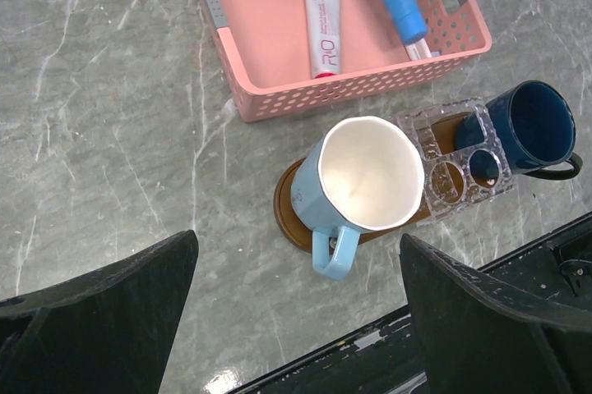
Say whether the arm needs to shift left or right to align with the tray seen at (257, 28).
left

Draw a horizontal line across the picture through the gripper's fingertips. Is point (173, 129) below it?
no

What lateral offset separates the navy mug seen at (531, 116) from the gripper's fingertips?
right by 25.0 cm

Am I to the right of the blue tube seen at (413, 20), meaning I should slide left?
no

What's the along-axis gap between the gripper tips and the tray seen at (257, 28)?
31.8 cm

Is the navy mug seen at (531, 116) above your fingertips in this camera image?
yes

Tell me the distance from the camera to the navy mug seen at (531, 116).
39.3 cm

